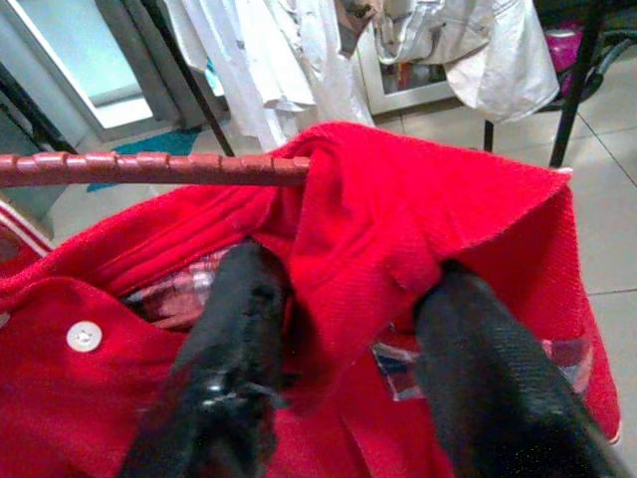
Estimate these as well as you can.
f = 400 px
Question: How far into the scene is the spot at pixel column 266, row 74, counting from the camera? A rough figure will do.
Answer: 0.76m

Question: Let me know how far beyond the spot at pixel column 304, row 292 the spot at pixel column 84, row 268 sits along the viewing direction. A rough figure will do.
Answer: 0.03m

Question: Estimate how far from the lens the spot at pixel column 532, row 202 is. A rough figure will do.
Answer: 0.07m

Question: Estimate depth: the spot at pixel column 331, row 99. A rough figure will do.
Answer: 0.85m

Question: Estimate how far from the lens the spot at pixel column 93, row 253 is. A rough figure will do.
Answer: 0.11m

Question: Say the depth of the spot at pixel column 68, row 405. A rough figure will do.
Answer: 0.11m

